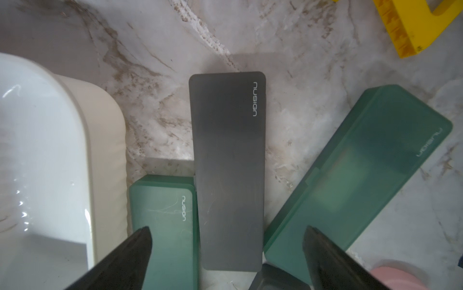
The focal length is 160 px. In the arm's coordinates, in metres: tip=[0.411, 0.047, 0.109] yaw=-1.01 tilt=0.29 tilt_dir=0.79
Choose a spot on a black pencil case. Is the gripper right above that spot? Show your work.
Black pencil case: at (228, 170)
Going straight down, the gripper lands at: (234, 184)
Gap right in the image ≈ -0.005 m
Gap up in the image ≈ 0.014 m
Image right, in the arm's axes = (cos(yaw), sin(yaw)) = (cos(-1.01), sin(-1.01)) = (0.532, -0.847)
Image up, in the arm's axes = (-sin(yaw), cos(yaw)) = (0.847, 0.532)
Move = gap right * image right + gap up * image up = -0.005 * (0.532, -0.847) + 0.014 * (0.847, 0.532) = (0.009, 0.012) m
Target = tip + move = (0.411, 0.047) + (0.009, 0.012) = (0.420, 0.059) m
Distance to move = sqrt(0.009^2 + 0.012^2) = 0.015 m
Lined up (within 0.02 m)? 0.015 < 0.02, so yes
